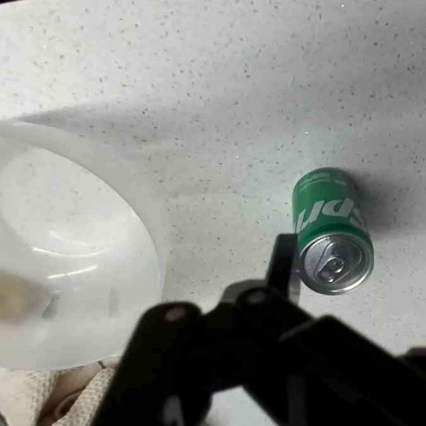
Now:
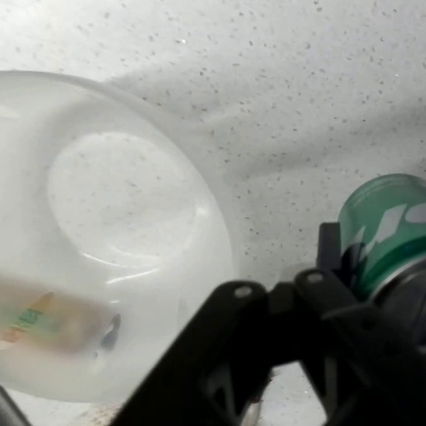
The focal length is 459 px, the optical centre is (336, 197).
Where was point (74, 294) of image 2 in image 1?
[17, 274]
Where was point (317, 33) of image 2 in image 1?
[244, 94]
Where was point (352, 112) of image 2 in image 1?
[268, 155]
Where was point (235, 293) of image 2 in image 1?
on the gripper
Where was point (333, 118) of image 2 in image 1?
[253, 158]
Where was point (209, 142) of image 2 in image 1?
[146, 165]
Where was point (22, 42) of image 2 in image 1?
out of view
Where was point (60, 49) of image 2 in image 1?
[14, 78]
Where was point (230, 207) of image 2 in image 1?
[160, 216]
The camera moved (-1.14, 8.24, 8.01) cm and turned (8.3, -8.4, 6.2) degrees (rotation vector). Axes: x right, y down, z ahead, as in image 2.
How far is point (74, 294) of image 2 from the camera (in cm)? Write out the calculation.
In image 1: (17, 274)
Lens distortion: small
With the camera's turn undone = (17, 274) rotated by (-8.3, 8.4, -6.2) degrees = (111, 364)
Disparity in y = 364 - 294 = 70 px
Pixels from centre = 364 - 197 = 167 px
Depth = (focal length * move down - pixels from centre * move ahead) / disparity = (459 * 8.24 - 167 * 8.01) / 70 = (3782.16 - 1337.67) / 70 = 2444.49 / 70 = 34.9 cm
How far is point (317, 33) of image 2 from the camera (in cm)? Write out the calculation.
In image 1: (244, 94)
Lens distortion: small
With the camera's turn undone = (244, 94) rotated by (-8.3, 8.4, -6.2) degrees = (307, 170)
Disparity in y = 170 - 33 = 137 px
Pixels from centre = 170 - 197 = -27 px
Depth = (focal length * move down - pixels from centre * move ahead) / disparity = (459 * 8.24 - (-27) * 8.01) / 137 = (3782.16 - (-216.27)) / 137 = 3998.43 / 137 = 29.2 cm
